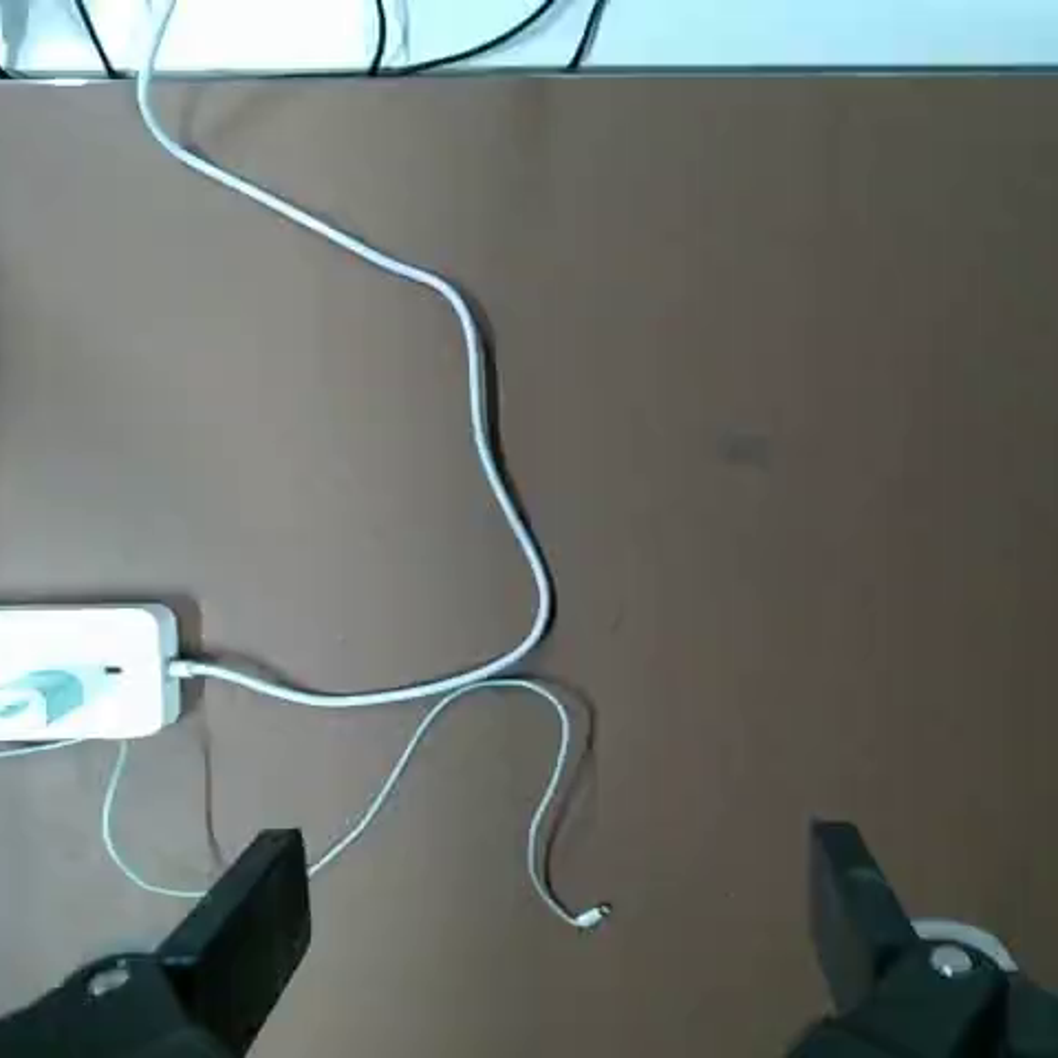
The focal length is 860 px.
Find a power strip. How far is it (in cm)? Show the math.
Position in the image: (93, 662)
Edges: (40, 608), (43, 740)
Span in the image = √((43 − 40)² + (740 − 608)²) = 132 px
Real span ≈ 9.0 cm
Depth = focal length × real span / span in the image = 860 × 9.0 / 132 = 58.6 cm
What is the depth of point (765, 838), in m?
0.62
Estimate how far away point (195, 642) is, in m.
0.59
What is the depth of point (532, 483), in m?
0.60
